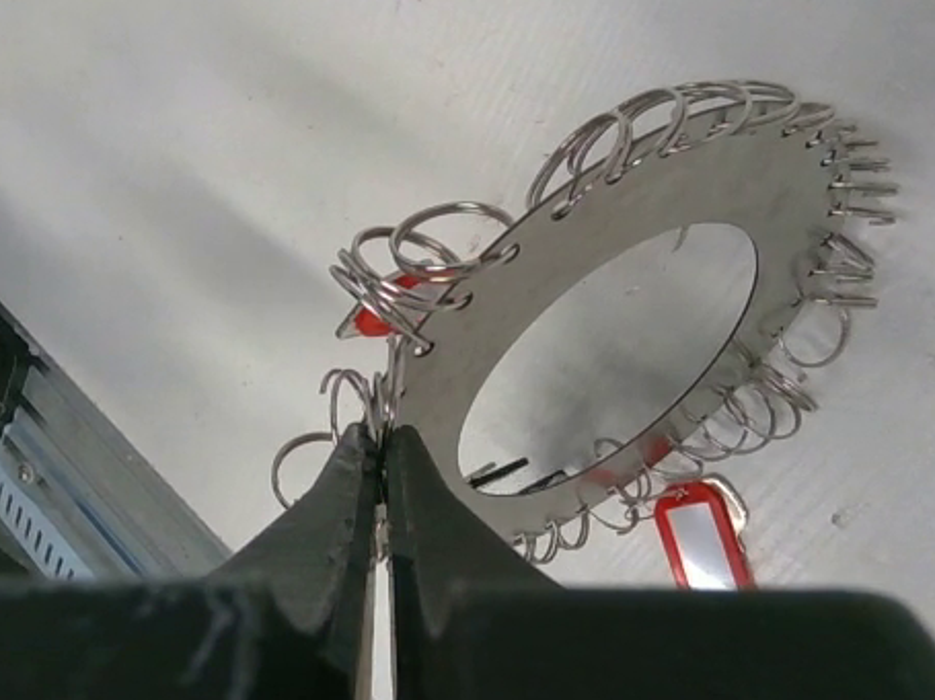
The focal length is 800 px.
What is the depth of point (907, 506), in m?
0.223
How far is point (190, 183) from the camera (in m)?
0.362
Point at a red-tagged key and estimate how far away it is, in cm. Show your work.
Position in the image: (697, 524)
Edges: (662, 543), (737, 532)
Size in the image = √((737 − 662)² + (543 − 532)²) = 76 px
Physical size ≈ 2.4 cm
Distance = focal length × physical size / size in the image = 800 × 2.4 / 76 = 25.3 cm
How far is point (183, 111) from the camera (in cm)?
35.9
